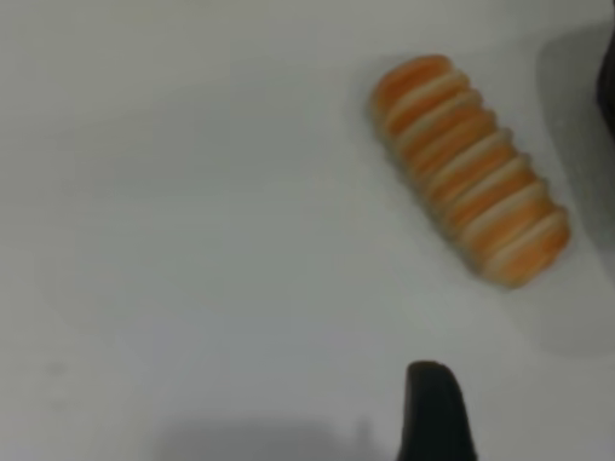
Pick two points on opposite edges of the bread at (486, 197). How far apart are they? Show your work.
Physical span ≈ 14.6 cm
Edge pixels: (390, 70), (542, 271)
Span in pixels = √((542 − 390)² + (271 − 70)²) = 252 px
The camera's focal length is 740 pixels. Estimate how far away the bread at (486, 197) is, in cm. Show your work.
Distance = focal length × physical span / span in pixels = 740 × 14.6 / 252 = 42.9 cm
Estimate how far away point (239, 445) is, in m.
0.410
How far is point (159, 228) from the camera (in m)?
0.441
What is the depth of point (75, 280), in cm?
43.0
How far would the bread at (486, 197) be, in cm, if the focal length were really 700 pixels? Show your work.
Distance = focal length × physical span / span in pixels = 700 × 14.6 / 252 = 40.6 cm
